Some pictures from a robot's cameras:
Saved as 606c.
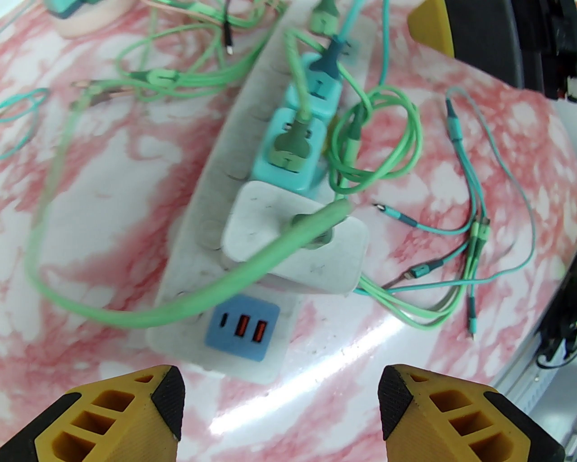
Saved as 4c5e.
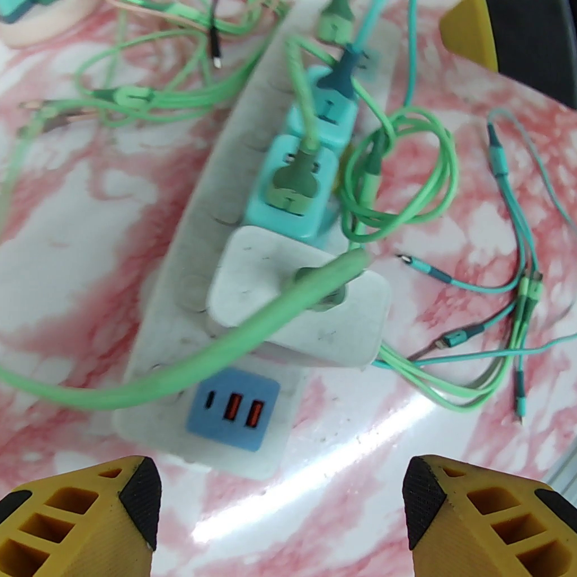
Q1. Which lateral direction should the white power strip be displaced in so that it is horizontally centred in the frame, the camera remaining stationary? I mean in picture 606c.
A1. Right

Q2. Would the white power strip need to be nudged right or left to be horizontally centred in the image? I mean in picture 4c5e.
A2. Right

